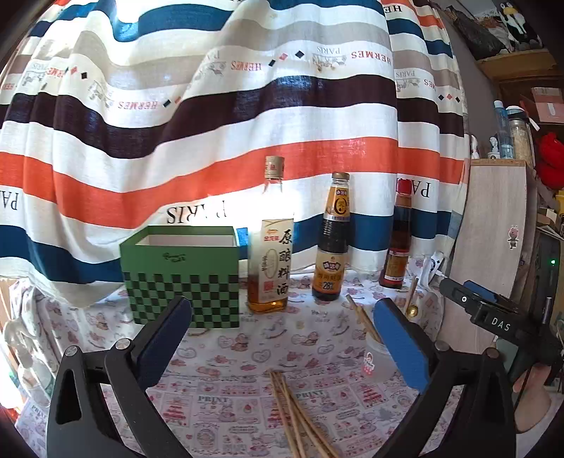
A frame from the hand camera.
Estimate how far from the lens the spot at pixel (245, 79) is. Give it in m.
0.312 metres
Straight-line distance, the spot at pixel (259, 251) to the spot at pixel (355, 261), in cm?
18.9 centimetres
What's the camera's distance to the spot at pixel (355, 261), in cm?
39.0 centimetres
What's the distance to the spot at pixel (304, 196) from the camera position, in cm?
37.8 centimetres
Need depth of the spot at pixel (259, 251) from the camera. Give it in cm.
32.0 centimetres
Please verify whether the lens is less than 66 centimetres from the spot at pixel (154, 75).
yes
